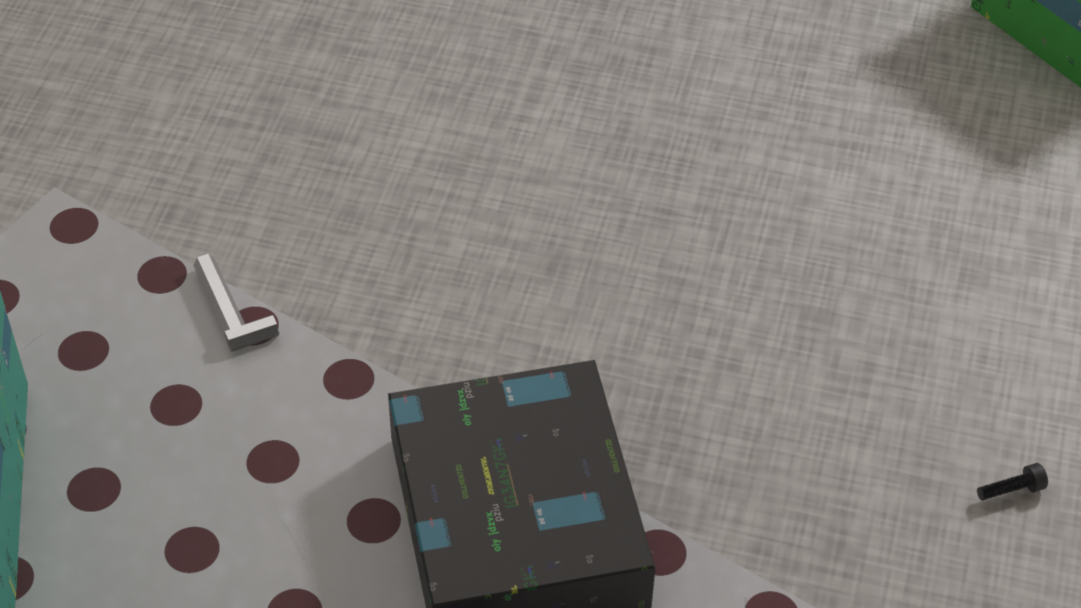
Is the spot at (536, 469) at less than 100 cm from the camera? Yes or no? yes
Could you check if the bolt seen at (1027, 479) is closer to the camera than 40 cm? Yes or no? no
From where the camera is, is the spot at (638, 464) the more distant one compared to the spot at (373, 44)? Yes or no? no
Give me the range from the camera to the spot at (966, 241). 78.5 cm
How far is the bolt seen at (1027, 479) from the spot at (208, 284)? 30.1 cm
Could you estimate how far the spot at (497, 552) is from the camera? 66.0 cm
